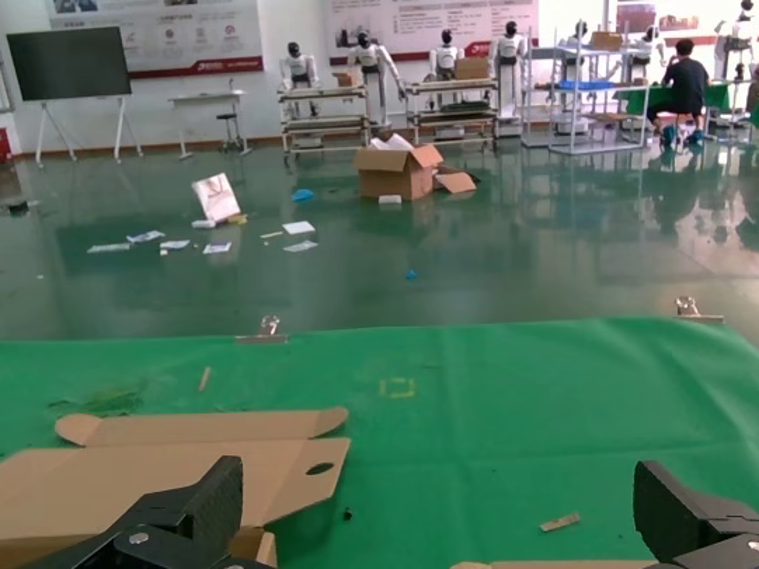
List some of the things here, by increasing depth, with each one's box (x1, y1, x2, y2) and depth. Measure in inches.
open brown cardboard box: [354, 144, 476, 200], 163.6 in
black display screen: [7, 27, 132, 101], 239.8 in
humanoid robot: [630, 27, 668, 81], 242.0 in
metal cart: [405, 78, 498, 146], 252.2 in
humanoid robot: [281, 42, 320, 119], 256.1 in
metal cart: [278, 87, 369, 164], 256.3 in
humanoid robot: [348, 32, 405, 126], 256.7 in
humanoid robot: [490, 21, 526, 121], 257.6 in
humanoid robot: [428, 29, 463, 109], 258.4 in

